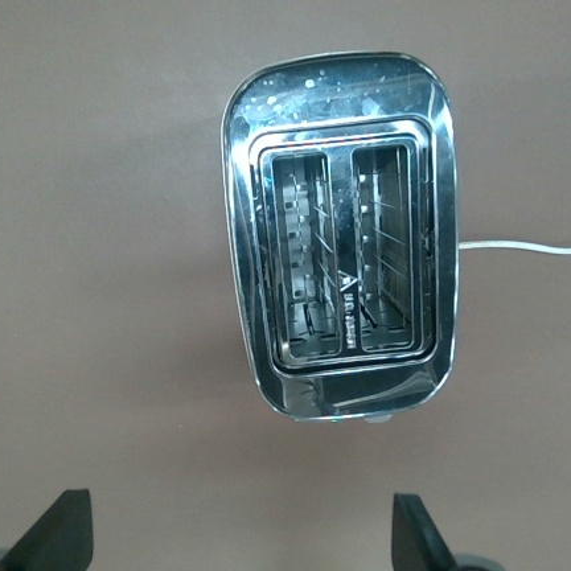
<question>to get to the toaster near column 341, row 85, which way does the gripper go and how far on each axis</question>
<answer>50 mm to the right / 186 mm up / 173 mm forward</answer>
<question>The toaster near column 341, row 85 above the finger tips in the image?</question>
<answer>yes</answer>
